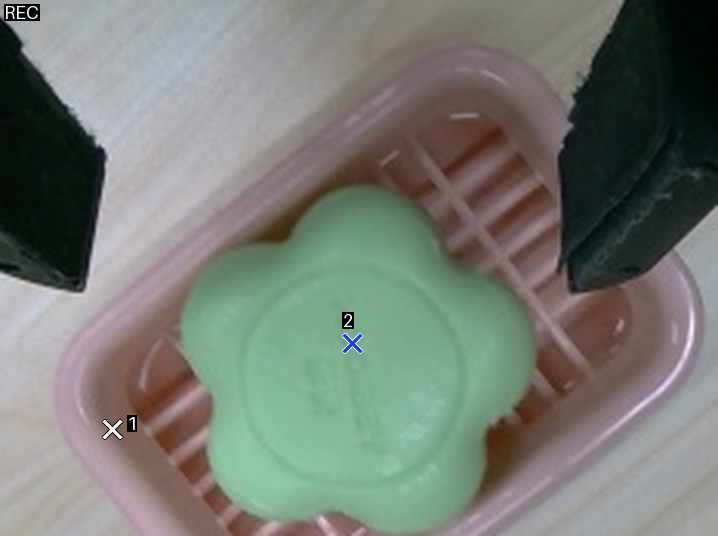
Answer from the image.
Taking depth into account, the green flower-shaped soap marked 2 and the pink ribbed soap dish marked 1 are six centimetres apart.
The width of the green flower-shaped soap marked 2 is six centimetres.
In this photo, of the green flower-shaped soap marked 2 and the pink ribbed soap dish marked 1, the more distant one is the pink ribbed soap dish.
